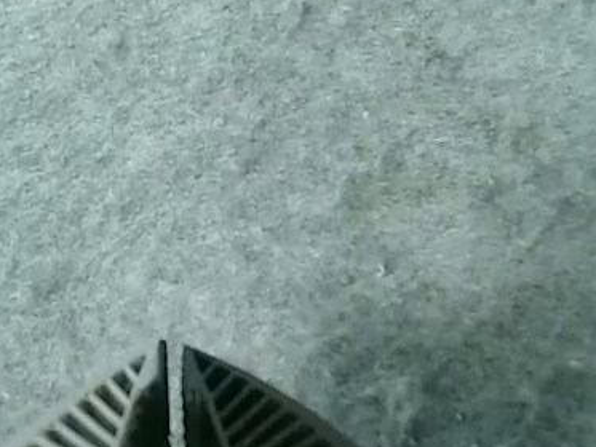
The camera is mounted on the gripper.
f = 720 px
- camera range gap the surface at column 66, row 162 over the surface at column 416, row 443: 2.8 inches
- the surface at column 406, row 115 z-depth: 8.3 inches
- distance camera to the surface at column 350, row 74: 8.8 inches
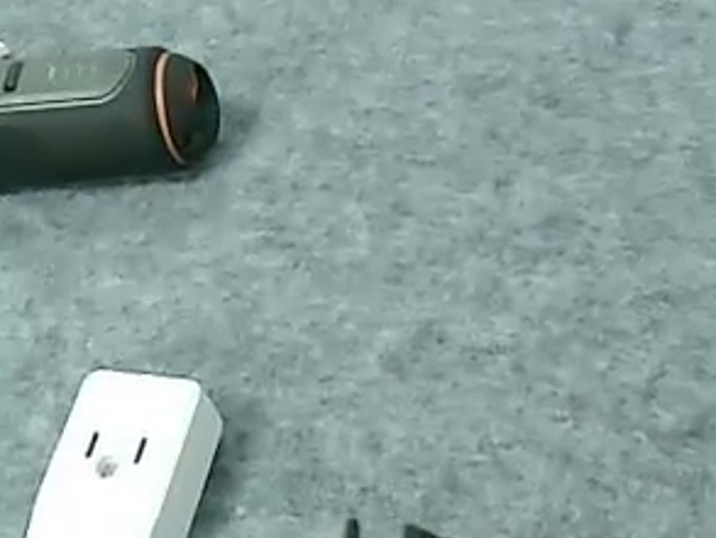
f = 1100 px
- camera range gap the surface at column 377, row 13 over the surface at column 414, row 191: 2.4 inches
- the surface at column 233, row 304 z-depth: 11.9 inches
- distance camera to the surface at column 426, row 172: 12.8 inches
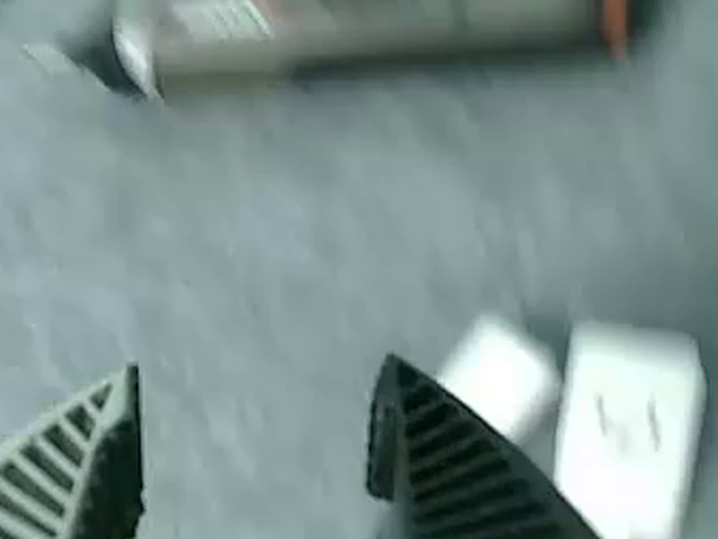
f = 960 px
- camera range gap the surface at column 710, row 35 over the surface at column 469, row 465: 7.0 inches
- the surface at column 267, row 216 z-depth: 12.3 inches
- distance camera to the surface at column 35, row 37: 14.0 inches
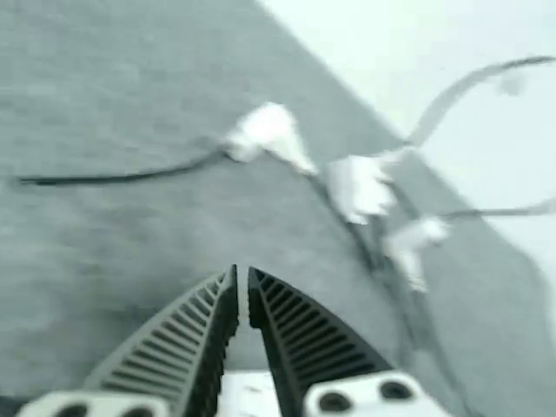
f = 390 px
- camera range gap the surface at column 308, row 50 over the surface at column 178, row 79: 6.3 inches
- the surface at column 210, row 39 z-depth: 12.4 inches
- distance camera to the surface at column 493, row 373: 16.4 inches
